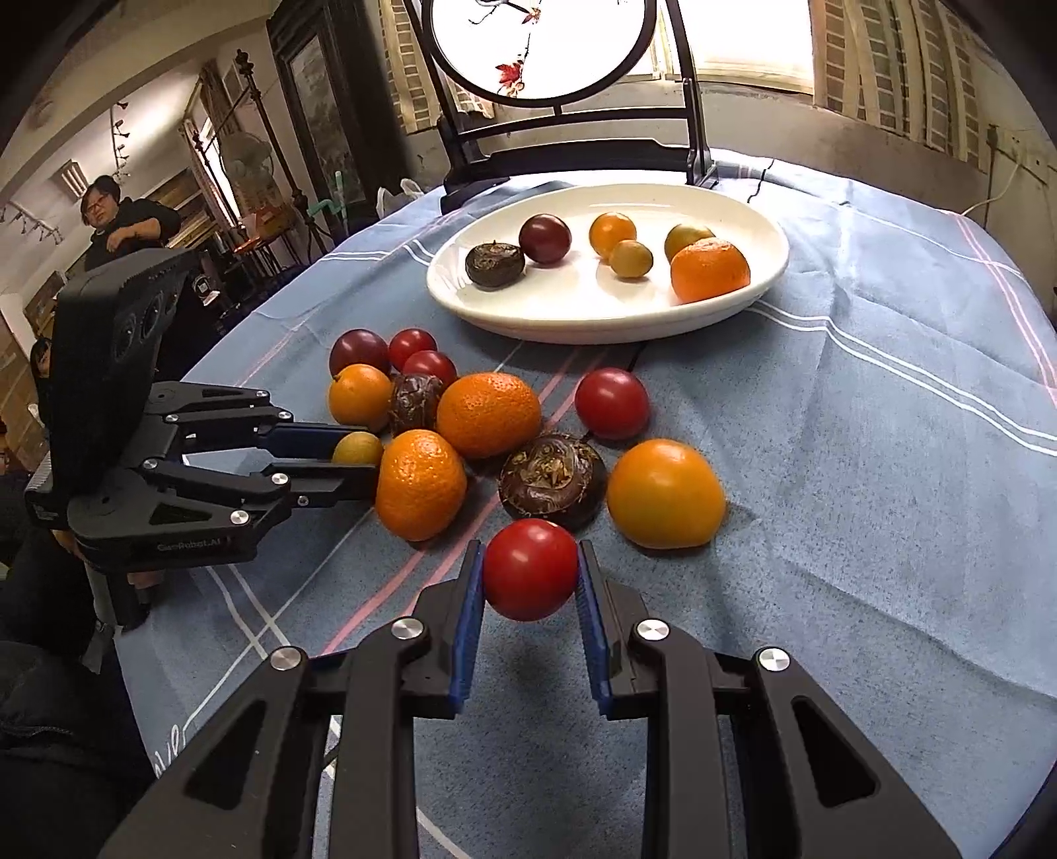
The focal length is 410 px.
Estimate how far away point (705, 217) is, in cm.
27.8
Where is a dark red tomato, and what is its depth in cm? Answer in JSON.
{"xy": [530, 571], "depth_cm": 10.5}
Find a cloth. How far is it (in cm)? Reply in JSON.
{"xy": [871, 415], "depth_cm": 14.6}
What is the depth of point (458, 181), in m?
0.49
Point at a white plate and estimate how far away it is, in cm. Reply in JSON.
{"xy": [574, 299], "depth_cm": 24.7}
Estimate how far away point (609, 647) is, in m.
0.07
